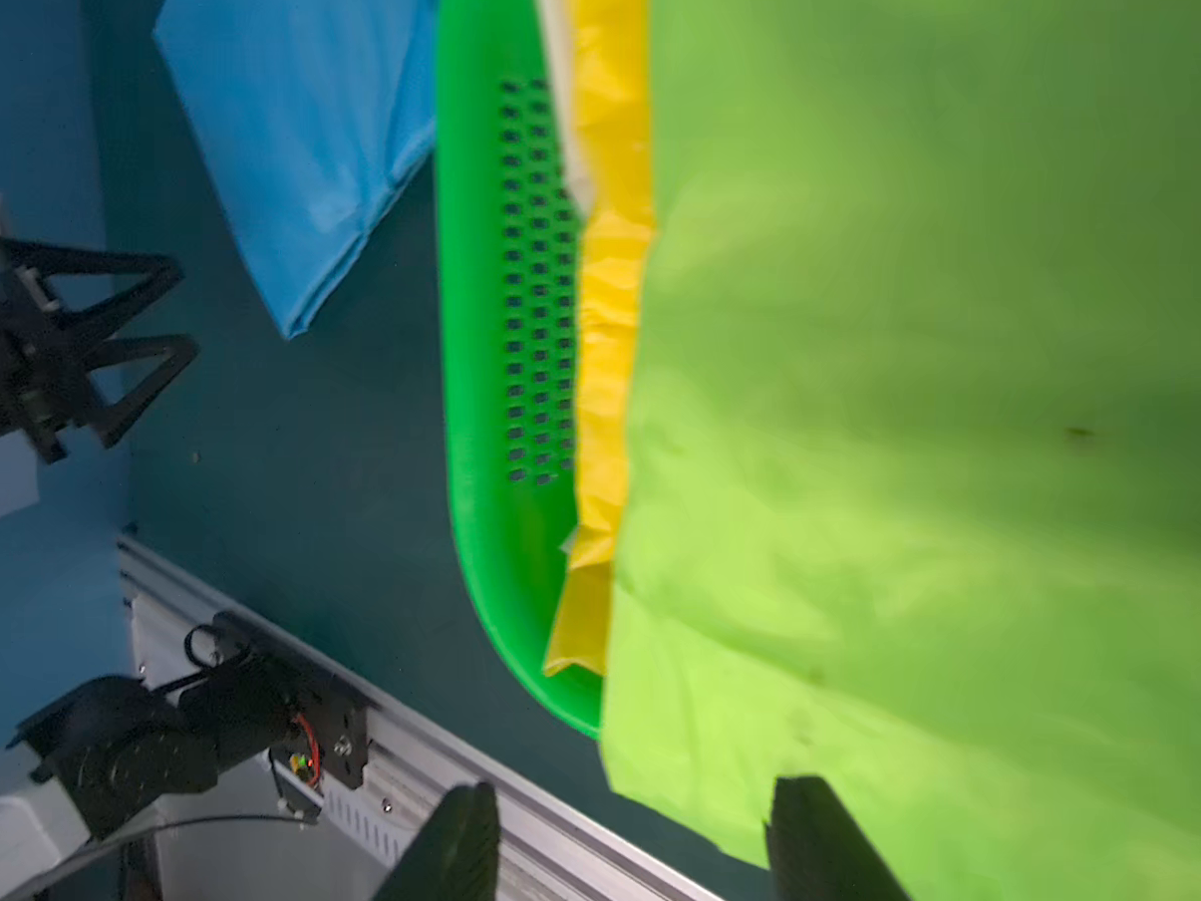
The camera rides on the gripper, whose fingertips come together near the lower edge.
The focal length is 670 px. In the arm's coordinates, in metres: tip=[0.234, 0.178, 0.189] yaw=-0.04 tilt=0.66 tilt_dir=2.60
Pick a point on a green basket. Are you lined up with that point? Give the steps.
Green basket: pixel (507, 221)
Going straight down, the gripper lands at: (801, 674)
Error right in the image: about -0.122 m
Error up in the image: about 0.105 m
Image right, in the arm's axes = (cos(yaw), sin(yaw)) = (cos(-0.04), sin(-0.04)) = (0.999, -0.040)
Image up, in the arm's axes = (-sin(yaw), cos(yaw)) = (0.040, 0.999)
Move = error right * image right + error up * image up = -0.122 * (0.999, -0.040) + 0.105 * (0.040, 0.999) = (-0.118, 0.110) m
Target = tip + move = (0.234, 0.178) + (-0.118, 0.110) = (0.116, 0.288) m
Distance to move = sqrt((-0.118)^2 + 0.110^2) = 0.161 m
Lined up (within 0.02 m)? 0.161 >= 0.02, so no
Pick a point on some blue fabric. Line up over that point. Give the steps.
Blue fabric: pixel (294, 30)
Going straight down, the gripper lands at: (801, 674)
Error right in the image: about -0.336 m
Error up in the image: about 0.229 m
Image right, in the arm's axes = (cos(yaw), sin(yaw)) = (cos(-0.04), sin(-0.04)) = (0.999, -0.040)
Image up, in the arm's axes = (-sin(yaw), cos(yaw)) = (0.040, 0.999)
Move = error right * image right + error up * image up = -0.336 * (0.999, -0.040) + 0.229 * (0.040, 0.999) = (-0.327, 0.242) m
Target = tip + move = (0.234, 0.178) + (-0.327, 0.242) = (-0.093, 0.420) m
Distance to move = sqrt((-0.327)^2 + 0.242^2) = 0.407 m
Lined up already (within 0.02 m)? 0.407 >= 0.02, so no
